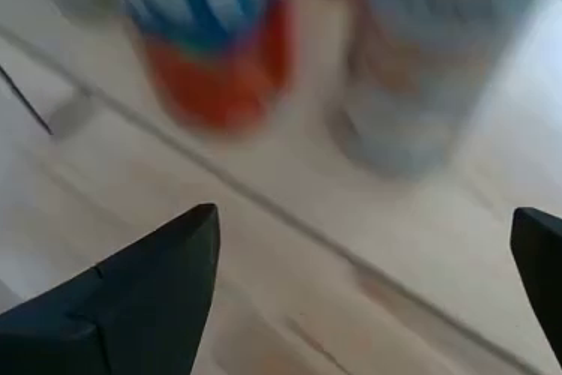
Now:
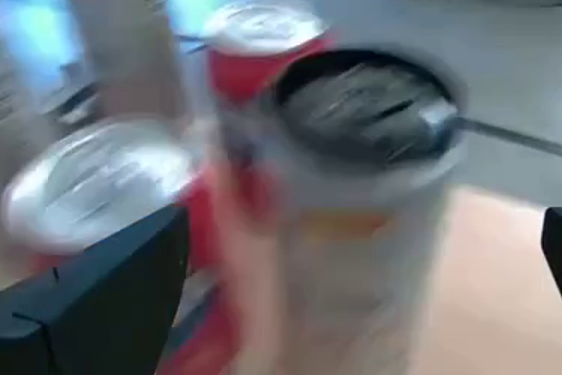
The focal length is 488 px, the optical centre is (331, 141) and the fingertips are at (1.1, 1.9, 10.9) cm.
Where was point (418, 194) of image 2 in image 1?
out of view
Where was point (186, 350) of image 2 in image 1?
[224, 63]
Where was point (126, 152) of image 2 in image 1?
out of view
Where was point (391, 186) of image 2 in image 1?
out of view
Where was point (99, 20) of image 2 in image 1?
out of view
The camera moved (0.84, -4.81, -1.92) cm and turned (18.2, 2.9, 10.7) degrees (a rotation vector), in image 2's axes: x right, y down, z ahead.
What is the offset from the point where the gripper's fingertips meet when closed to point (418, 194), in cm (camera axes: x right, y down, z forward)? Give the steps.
Same point in image 1: out of view, so can't triangulate
Estimated depth ≈ 11.4 cm
Right of the camera = (x − centre x) × depth ÷ focal length = (418 − 331) × 11.4 ÷ 488 = 2.0 cm
Down from the camera = (y − centre y) × depth ÷ focal length = (194 − 141) × 11.4 ÷ 488 = 1.2 cm
Offset = (right, down, depth) − fingertips = (2.0, 1.2, 11.4) − (1.1, 1.9, 10.9) = (0.9, -0.7, 0.5) cm
Between the fingers? maybe
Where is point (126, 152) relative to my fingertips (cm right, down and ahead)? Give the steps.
Same point in image 1: out of view, so can't triangulate
Estimated depth ≈ 16.3 cm
Right of the camera = (x − centre x) × depth ÷ focal length = (126 − 331) × 16.3 ÷ 488 = -6.8 cm
Down from the camera = (y − centre y) × depth ÷ focal length = (152 − 141) × 16.3 ÷ 488 = 0.4 cm
Offset = (right, down, depth) − fingertips = (-6.8, 0.4, 16.3) − (1.1, 1.9, 10.9) = (-7.9, -1.5, 5.4) cm
Between the fingers? no
